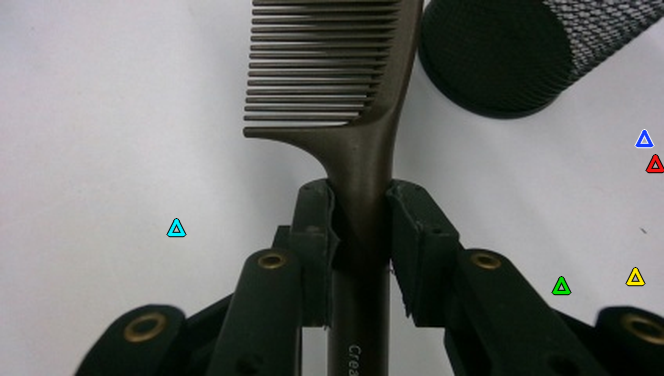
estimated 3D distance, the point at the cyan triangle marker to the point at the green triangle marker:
17 cm
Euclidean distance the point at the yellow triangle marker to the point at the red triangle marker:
6 cm
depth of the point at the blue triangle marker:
17 cm
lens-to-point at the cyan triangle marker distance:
15 cm
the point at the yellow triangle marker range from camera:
16 cm
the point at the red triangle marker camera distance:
17 cm
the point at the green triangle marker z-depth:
15 cm
